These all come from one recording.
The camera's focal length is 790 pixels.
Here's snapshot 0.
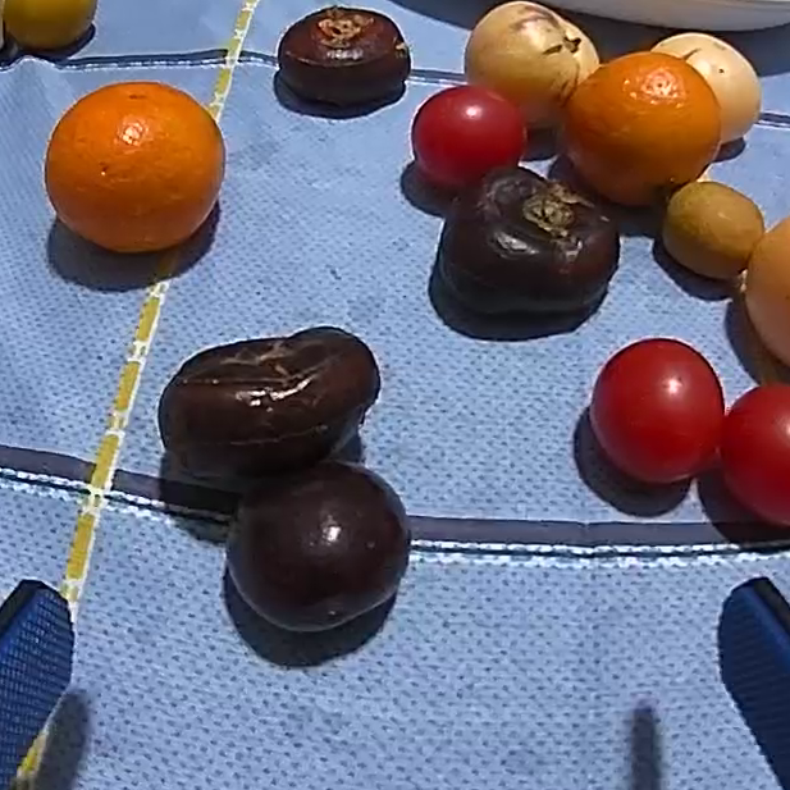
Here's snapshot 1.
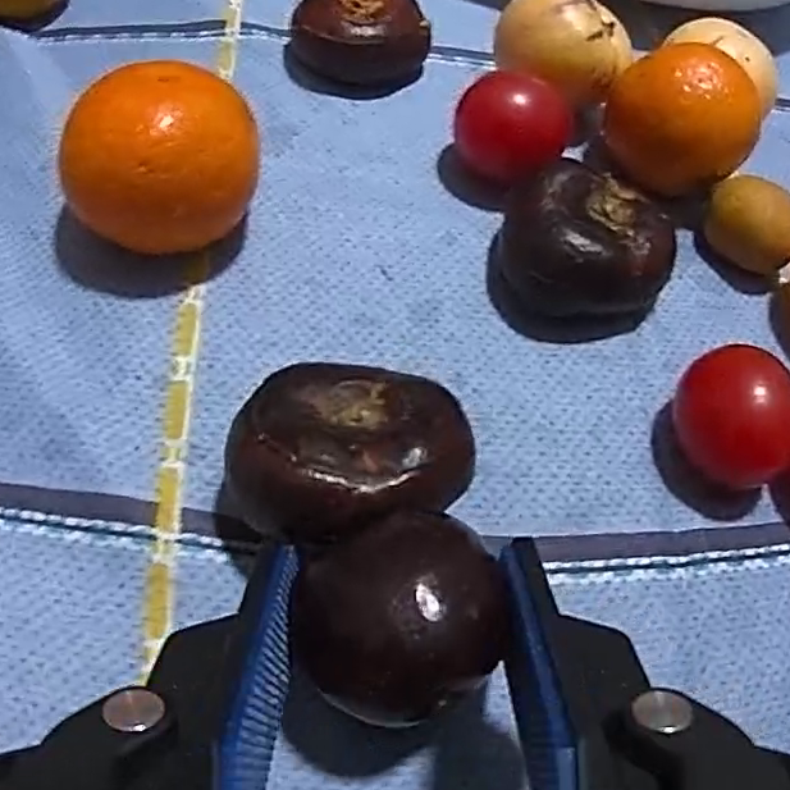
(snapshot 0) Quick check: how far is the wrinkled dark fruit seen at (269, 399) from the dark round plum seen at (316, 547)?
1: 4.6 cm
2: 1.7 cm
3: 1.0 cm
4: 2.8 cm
4: 2.8 cm
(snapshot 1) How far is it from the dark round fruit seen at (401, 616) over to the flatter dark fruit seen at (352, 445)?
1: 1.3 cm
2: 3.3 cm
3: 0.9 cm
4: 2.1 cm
2: 3.3 cm
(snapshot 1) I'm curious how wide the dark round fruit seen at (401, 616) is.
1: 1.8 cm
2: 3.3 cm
2: 3.3 cm
